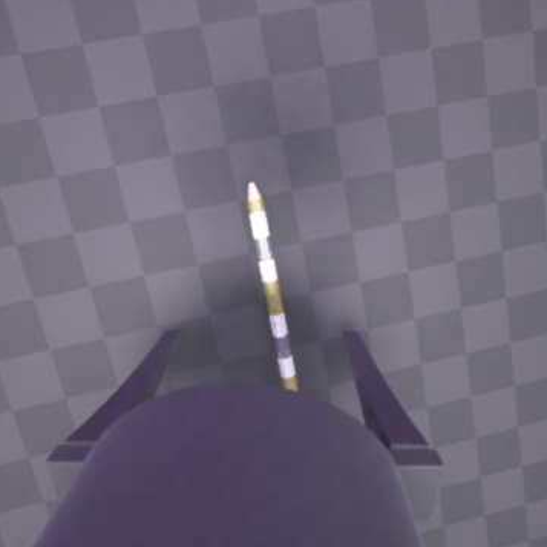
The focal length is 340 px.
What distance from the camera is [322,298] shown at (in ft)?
0.59

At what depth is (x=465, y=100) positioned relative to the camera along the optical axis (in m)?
0.17

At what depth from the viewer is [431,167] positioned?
17.3cm

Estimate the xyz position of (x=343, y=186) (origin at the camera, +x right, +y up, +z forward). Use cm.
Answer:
(3.7, 4.5, 17.2)

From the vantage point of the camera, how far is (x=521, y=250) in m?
0.18

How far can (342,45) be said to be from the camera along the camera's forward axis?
0.527 ft

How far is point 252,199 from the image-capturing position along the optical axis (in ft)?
0.53

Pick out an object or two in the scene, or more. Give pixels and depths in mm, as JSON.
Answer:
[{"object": "pencil", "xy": [271, 287], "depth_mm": 170}]

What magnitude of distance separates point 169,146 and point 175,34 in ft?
0.16

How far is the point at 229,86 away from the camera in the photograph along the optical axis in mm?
160

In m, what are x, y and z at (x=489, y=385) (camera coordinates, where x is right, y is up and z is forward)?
(0.127, -0.065, 0.197)

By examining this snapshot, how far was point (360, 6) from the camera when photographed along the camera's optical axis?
158 mm
